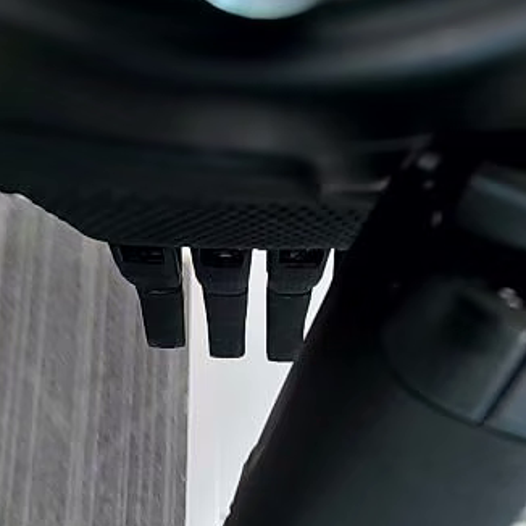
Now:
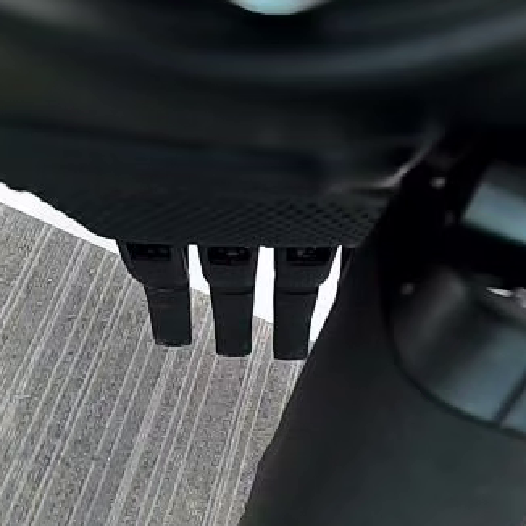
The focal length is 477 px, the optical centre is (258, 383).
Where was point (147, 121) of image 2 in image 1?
on the gripper
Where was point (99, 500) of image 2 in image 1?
out of view
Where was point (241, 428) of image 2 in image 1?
[93, 336]
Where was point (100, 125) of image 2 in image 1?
on the gripper
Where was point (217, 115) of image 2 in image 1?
on the gripper
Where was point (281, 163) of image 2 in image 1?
on the gripper
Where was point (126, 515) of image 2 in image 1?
out of view
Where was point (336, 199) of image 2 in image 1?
on the gripper
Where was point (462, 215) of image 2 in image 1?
on the gripper
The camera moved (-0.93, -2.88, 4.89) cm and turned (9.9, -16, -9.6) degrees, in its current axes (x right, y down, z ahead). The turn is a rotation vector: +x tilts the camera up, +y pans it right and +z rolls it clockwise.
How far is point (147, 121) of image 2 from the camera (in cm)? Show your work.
In image 1: it moves with the camera, so can't triangulate
Estimated depth: about 5.1 cm
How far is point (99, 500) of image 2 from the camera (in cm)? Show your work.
In image 1: out of view, so can't triangulate
Estimated depth: about 55.4 cm
